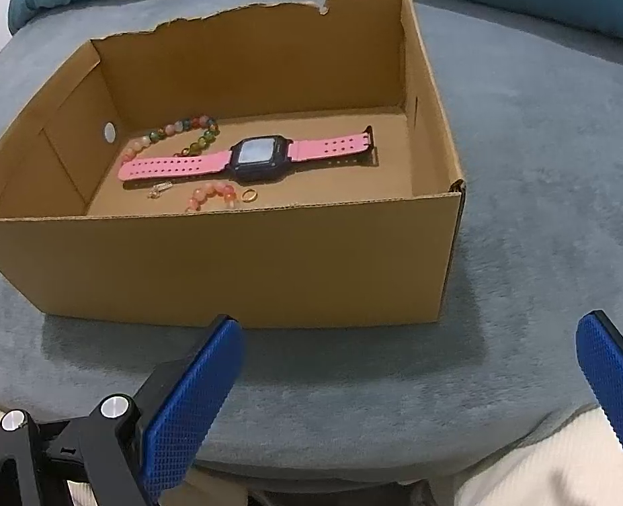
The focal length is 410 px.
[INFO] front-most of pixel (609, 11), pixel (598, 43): Pixel (609, 11)
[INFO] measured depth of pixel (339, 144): 30.8 cm
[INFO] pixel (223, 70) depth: 33.1 cm
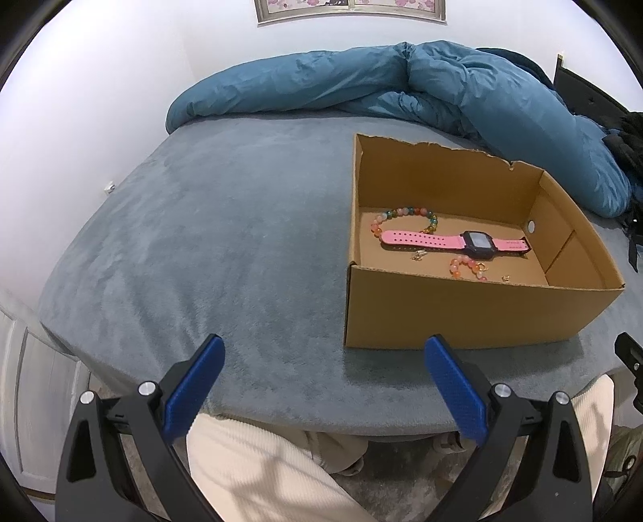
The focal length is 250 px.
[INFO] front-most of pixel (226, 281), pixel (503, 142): Pixel (226, 281)
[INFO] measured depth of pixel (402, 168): 28.6 cm
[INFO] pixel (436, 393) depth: 18.5 cm
